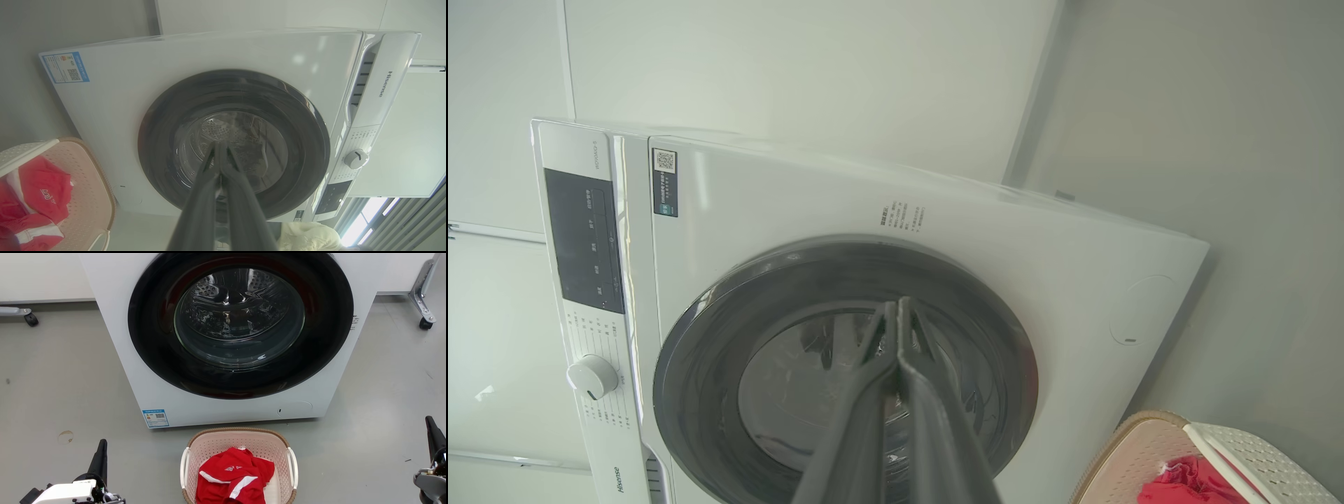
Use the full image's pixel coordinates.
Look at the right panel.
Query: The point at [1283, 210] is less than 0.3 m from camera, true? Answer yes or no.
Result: no
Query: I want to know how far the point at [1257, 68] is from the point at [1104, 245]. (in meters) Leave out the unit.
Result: 0.276
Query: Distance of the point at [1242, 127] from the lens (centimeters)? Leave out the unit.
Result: 41.0
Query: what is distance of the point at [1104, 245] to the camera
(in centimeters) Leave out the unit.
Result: 43.6
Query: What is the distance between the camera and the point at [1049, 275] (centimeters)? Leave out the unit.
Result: 43.9
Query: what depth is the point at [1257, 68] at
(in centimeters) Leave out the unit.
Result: 38.8
